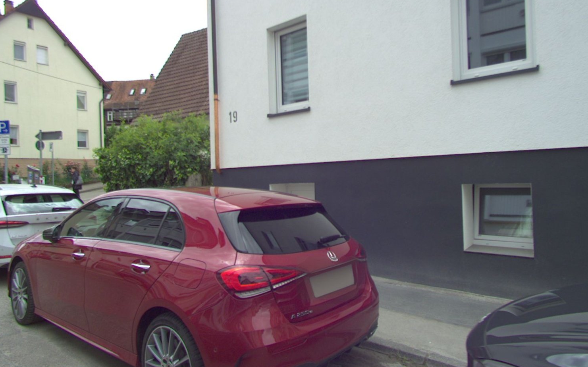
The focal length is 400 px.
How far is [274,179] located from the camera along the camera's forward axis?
6.59 meters

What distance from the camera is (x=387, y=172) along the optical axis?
5.32 metres

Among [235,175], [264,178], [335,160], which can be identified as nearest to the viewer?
[335,160]

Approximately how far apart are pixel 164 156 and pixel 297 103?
3759mm

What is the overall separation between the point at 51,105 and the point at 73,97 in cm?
179

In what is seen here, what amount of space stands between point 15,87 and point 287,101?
29.4 metres

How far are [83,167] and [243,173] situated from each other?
2893 centimetres

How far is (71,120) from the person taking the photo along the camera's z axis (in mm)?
30563

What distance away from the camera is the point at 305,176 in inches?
242

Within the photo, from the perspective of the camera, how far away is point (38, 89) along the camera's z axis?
28732 millimetres

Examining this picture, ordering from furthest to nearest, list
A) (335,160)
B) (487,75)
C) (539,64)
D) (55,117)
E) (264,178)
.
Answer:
(55,117)
(264,178)
(335,160)
(487,75)
(539,64)

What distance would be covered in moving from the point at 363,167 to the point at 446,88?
1.44 metres

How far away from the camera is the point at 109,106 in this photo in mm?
50779

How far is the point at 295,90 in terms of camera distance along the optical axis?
6640mm

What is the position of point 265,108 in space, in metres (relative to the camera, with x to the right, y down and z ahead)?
(-0.48, -1.23, 6.64)

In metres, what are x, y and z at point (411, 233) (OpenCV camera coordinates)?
(1.50, 0.61, 5.10)

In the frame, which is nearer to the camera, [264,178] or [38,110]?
[264,178]

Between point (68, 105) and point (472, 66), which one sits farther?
point (68, 105)

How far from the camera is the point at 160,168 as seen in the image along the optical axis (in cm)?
888

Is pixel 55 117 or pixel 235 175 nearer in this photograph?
pixel 235 175

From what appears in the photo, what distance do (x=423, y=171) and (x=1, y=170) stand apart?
31120mm

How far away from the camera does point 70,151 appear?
3044 cm

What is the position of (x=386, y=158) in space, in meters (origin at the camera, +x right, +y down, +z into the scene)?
(1.22, -0.33, 5.26)
